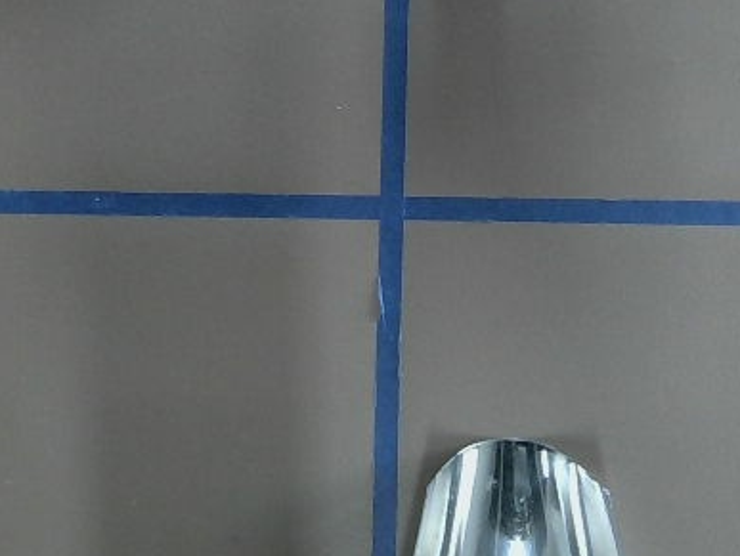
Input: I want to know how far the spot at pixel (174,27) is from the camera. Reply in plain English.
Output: In this image, the depth of the spot at pixel (174,27) is roughly 36.8 cm.
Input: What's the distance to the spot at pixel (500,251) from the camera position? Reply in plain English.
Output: The spot at pixel (500,251) has a depth from the camera of 36.5 cm.
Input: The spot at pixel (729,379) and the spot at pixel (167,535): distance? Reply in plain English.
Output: A straight line from the spot at pixel (729,379) to the spot at pixel (167,535) would be 24.1 cm long.
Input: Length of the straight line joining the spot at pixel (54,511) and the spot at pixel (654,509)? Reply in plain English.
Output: The spot at pixel (54,511) and the spot at pixel (654,509) are 24.9 cm apart.
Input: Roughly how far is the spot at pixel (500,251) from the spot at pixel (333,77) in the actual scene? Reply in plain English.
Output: The distance of the spot at pixel (500,251) from the spot at pixel (333,77) is about 10.0 cm.
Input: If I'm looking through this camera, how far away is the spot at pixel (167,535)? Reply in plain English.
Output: Measured from the camera, the spot at pixel (167,535) is 37.6 cm away.
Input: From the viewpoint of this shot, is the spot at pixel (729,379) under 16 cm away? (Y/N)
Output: N.
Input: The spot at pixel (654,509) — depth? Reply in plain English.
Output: From the lens, the spot at pixel (654,509) is about 36.6 cm away.
